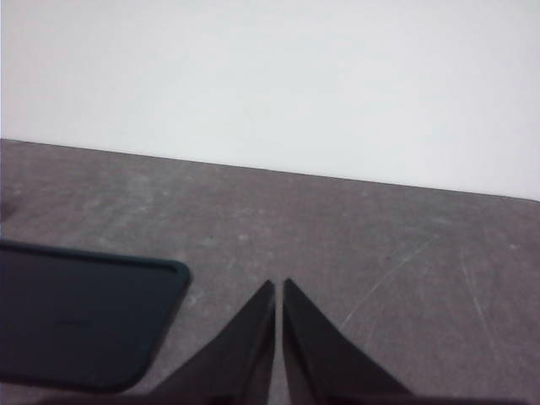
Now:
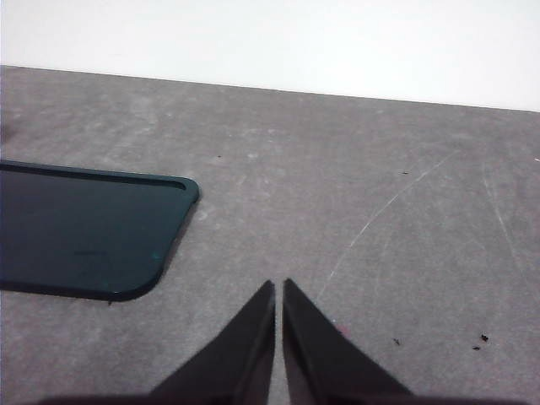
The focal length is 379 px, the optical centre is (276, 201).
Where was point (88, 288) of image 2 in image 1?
[74, 380]
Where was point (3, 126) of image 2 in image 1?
[4, 202]
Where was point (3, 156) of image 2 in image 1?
[2, 235]
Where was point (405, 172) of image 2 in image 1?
[388, 257]
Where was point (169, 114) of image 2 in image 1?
[165, 193]
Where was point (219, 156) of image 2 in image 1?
[211, 237]
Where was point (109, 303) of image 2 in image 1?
[95, 394]
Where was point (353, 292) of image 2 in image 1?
hidden
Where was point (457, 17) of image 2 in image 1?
[433, 112]
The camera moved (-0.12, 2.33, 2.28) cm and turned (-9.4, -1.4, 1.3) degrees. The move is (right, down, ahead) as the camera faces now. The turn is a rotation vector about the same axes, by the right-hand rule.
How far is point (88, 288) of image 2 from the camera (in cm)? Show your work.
Match in image 1: (74, 380)
Lens distortion: small
Corrected for the turn = (74, 380) rotated by (9.4, 1.4, -1.3) degrees = (101, 311)
Disparity in y = 311 - 288 = 23 px
Pixels from centre = 311 - 201 = 110 px
Depth = (focal length × move down - pixels from centre × move ahead) / disparity = (379 × 2.33 - 110 × 2.28) / 23 = (883.07 - 250.8) / 23 = 632.27 / 23 = 27.5 cm
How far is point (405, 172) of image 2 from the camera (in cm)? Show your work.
Match in image 1: (388, 257)
Lens distortion: small
Corrected for the turn = (388, 257) rotated by (9.4, 1.4, -1.3) degrees = (398, 192)
Disparity in y = 192 - 172 = 20 px
Pixels from centre = 192 - 201 = -9 px
Depth = (focal length × move down - pixels from centre × move ahead) / disparity = (379 × 2.33 - (-9) × 2.28) / 20 = (883.07 - (-20.52)) / 20 = 903.59 / 20 = 45.2 cm
